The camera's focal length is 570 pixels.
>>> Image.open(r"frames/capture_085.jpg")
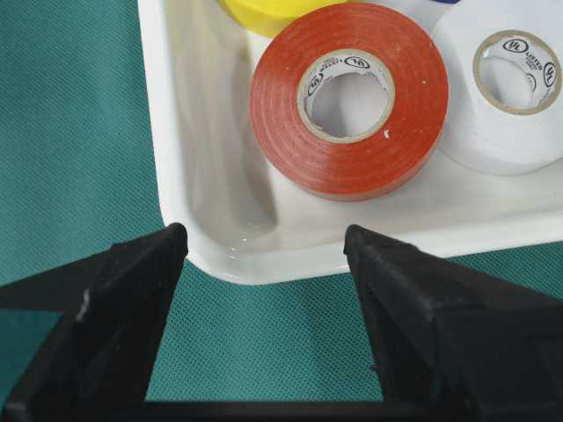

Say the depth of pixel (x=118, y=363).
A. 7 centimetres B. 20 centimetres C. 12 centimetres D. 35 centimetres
C
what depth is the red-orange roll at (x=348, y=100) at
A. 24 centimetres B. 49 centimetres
A
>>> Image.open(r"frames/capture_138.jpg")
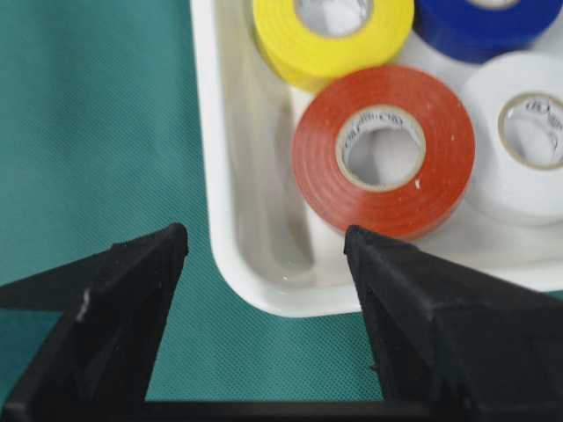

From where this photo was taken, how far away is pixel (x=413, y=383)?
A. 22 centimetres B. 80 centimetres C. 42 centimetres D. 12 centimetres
D
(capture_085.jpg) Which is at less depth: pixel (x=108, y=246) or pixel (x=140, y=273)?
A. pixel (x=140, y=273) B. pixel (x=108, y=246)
A
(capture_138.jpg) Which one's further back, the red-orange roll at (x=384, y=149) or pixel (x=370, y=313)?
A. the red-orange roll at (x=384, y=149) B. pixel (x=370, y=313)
A
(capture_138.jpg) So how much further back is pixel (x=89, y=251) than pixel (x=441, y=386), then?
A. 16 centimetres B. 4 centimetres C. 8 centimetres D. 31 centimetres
A
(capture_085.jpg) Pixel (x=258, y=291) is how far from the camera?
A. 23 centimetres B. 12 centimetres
A
